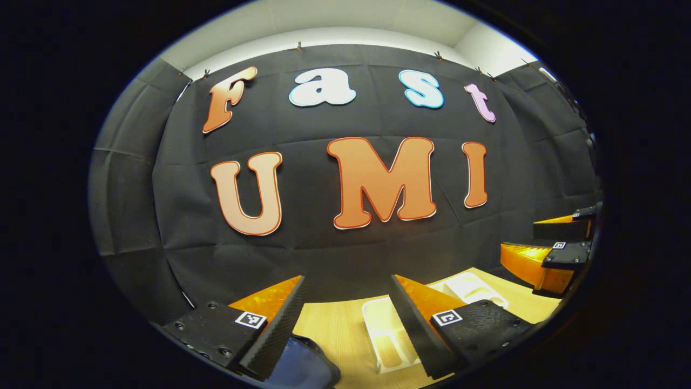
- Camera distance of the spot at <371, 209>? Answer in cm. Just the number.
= 55.0
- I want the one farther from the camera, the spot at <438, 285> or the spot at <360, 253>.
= spot at <360, 253>
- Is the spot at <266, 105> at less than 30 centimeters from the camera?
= No
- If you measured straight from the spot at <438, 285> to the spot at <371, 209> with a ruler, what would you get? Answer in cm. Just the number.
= 34.8
